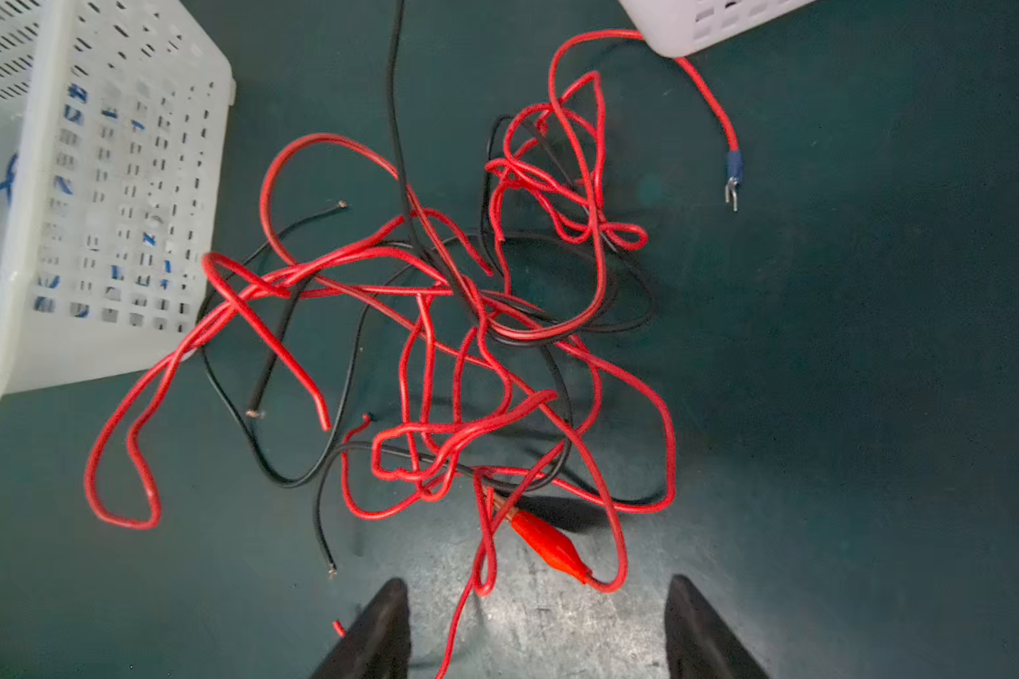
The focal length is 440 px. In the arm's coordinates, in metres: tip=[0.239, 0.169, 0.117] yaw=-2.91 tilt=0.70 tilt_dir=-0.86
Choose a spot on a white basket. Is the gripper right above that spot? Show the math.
White basket: at (62, 68)
Spot straight below the gripper: (612, 516)
Offset right in the image ≈ -0.213 m
Offset up in the image ≈ 0.174 m
Image right, in the arm's axes = (cos(yaw), sin(yaw)) = (cos(-2.91), sin(-2.91)) = (-0.973, -0.230)
Image up, in the arm's axes = (-sin(yaw), cos(yaw)) = (0.230, -0.973)
Move = offset right * image right + offset up * image up = -0.213 * (-0.973, -0.230) + 0.174 * (0.230, -0.973) = (0.247, -0.120) m
New position = tip + move = (0.239, 0.169) + (0.247, -0.120) = (0.486, 0.049) m
Distance to move = sqrt(0.247^2 + (-0.120)^2) = 0.275 m
Lined up (within 0.02 m)? 0.275 >= 0.02, so no
